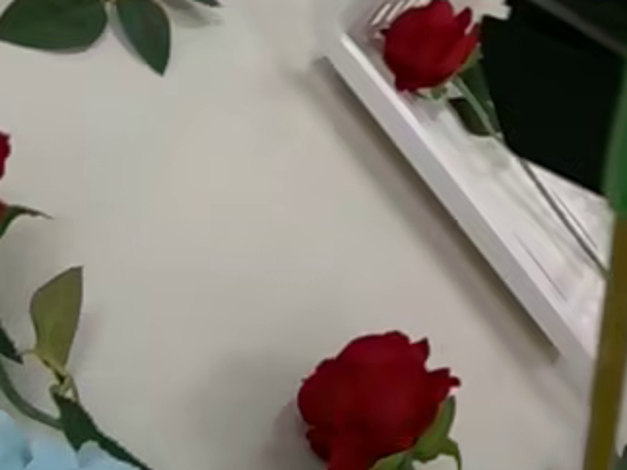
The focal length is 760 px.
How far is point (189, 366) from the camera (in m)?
0.381
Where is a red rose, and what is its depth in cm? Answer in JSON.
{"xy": [367, 402], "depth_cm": 37.3}
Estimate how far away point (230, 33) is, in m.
0.539
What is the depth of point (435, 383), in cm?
39.4
